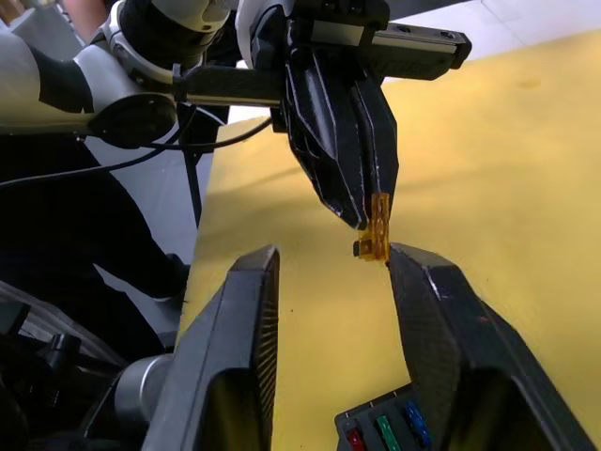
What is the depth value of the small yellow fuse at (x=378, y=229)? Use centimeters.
9.8 cm

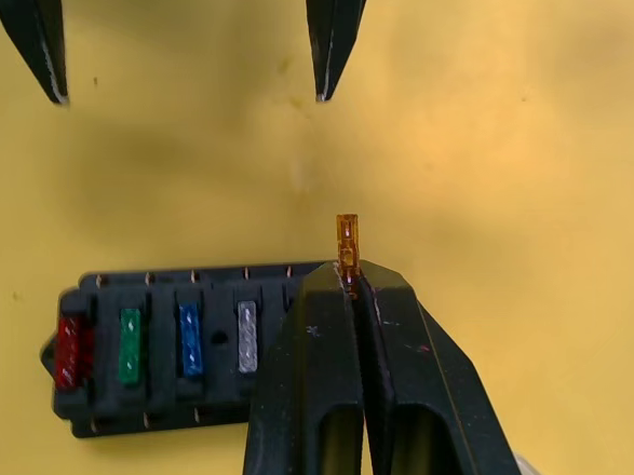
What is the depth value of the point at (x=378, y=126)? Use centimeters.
17.1 cm

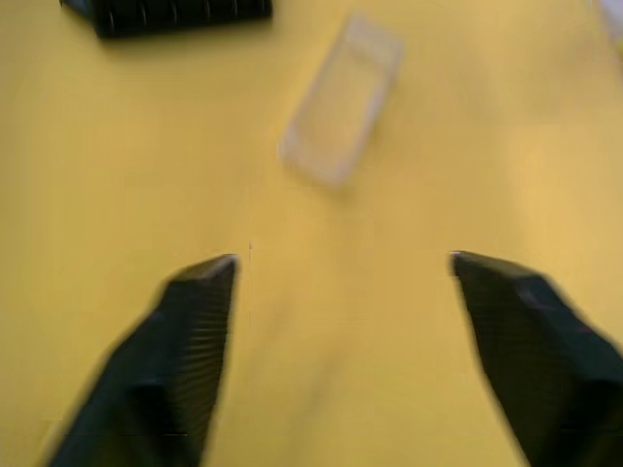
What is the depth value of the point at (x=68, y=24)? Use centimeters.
18.0 cm

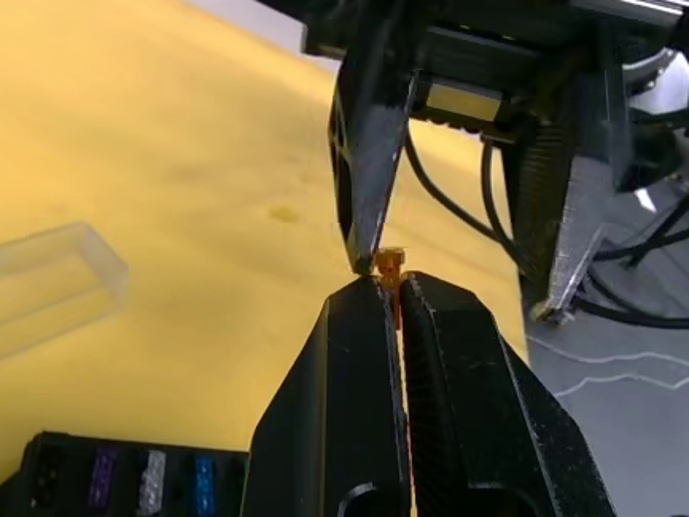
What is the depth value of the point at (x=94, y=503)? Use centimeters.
18.1 cm

